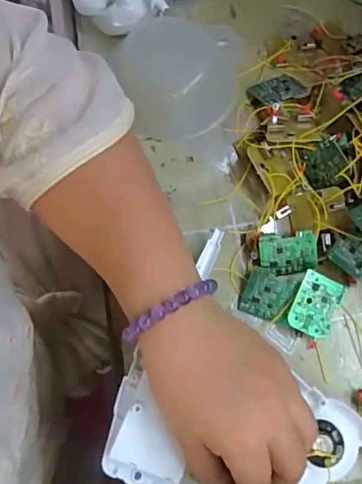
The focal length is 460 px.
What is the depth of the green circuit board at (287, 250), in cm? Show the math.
Edge pixels: (258, 252), (317, 252)
True size ≈ 4.4 cm
Size in pixels = 317 - 258 = 59 px
Depth = focal length * true size / size in pixels = 460 * 4.4 / 59 = 34.3 cm
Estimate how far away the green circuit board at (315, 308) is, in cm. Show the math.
Edge pixels: (328, 278), (303, 334)
True size ≈ 4.5 cm
Size in pixels = sqrt((328 - 303)^2 + (334 - 278)^2) = 61 px
Depth = focal length * true size / size in pixels = 460 * 4.5 / 61 = 33.9 cm
